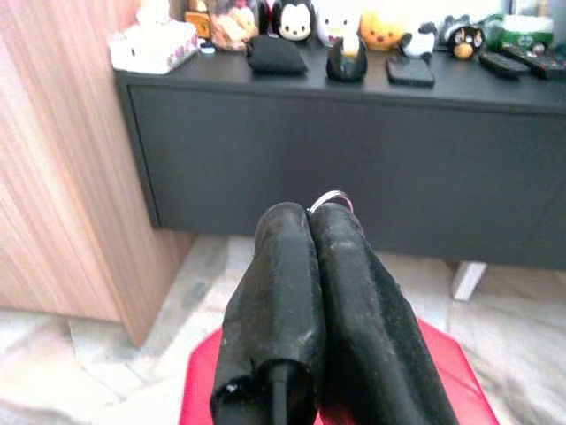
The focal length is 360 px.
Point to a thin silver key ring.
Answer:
[329,197]

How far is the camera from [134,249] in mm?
718

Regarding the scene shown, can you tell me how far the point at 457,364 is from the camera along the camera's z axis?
1.085 feet

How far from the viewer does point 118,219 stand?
25.81 inches

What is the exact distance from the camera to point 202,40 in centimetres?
76.6

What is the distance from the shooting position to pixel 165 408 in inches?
27.38

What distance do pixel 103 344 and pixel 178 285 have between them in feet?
0.69

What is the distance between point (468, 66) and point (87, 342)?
992 millimetres

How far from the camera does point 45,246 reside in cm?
62.4

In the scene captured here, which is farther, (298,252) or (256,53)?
(256,53)

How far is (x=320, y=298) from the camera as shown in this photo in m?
0.06

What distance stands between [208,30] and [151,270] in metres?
0.55

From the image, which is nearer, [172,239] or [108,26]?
[108,26]

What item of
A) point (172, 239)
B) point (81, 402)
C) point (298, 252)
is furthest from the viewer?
point (172, 239)

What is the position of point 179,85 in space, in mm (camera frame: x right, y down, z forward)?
(-167, -201, 588)

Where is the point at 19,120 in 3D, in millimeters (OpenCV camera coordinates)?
(-344, -114, 469)

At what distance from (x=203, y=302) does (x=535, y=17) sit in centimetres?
100.0

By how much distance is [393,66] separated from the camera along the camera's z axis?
2.124 ft
